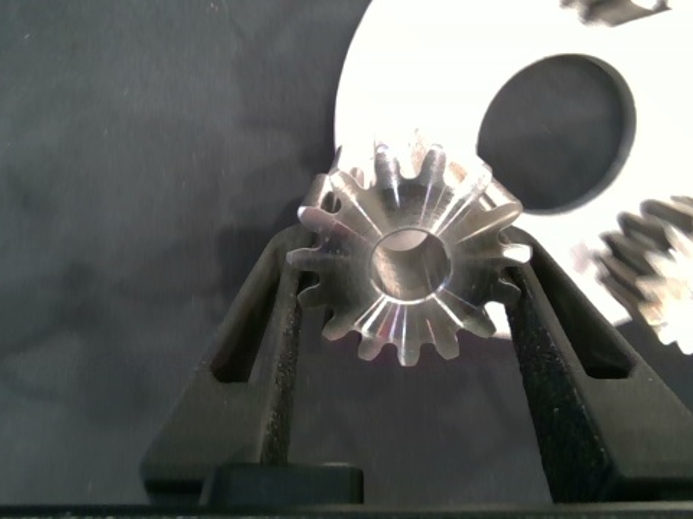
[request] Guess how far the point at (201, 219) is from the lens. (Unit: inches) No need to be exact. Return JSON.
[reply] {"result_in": 6}
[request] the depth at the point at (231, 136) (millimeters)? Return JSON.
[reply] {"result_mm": 152}
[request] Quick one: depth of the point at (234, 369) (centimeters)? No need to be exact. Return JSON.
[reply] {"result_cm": 8}
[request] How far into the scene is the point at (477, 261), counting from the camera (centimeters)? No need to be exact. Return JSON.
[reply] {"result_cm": 10}
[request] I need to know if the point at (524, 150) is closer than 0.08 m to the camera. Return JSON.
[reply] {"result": false}
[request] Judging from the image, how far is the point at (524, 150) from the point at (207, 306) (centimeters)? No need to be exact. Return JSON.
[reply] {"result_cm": 12}
